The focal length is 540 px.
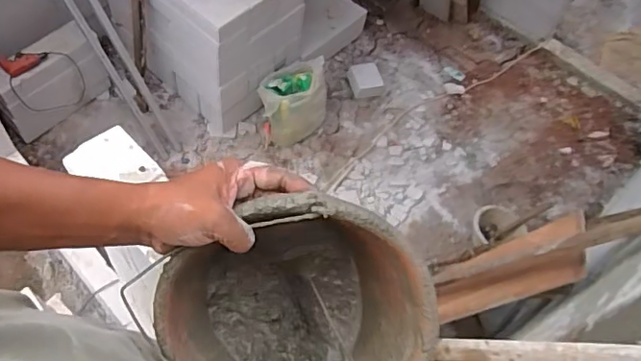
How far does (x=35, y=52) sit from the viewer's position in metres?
2.431

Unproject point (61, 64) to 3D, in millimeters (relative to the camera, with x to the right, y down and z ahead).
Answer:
(-1276, -571, 2511)

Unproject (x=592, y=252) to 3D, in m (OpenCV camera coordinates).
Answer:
(0.810, 0.216, 1.813)

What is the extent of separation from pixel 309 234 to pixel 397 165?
7.558 ft

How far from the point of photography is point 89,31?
8.444 feet

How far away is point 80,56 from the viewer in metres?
2.568

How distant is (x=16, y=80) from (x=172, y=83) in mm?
763

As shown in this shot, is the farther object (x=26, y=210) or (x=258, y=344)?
(x=258, y=344)

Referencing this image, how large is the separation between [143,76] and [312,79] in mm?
901

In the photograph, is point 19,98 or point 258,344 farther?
point 19,98

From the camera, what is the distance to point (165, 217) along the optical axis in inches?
17.43

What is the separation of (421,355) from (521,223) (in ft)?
7.530

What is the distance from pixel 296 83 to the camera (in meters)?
2.685

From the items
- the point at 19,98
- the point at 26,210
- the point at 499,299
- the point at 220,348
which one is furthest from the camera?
the point at 19,98

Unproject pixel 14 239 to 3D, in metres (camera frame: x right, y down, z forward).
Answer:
(-0.262, 0.051, 0.437)

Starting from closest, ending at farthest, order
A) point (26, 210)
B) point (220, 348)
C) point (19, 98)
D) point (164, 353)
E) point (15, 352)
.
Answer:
point (15, 352) → point (26, 210) → point (164, 353) → point (220, 348) → point (19, 98)

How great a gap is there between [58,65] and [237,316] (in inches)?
93.58

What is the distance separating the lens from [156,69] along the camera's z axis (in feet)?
8.924

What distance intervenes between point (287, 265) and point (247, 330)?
9.9cm

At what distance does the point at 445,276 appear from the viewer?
2294 millimetres

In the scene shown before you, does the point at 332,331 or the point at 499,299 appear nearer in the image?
the point at 332,331

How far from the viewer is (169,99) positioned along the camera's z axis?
9.301 feet

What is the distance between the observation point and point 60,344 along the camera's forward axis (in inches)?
13.00
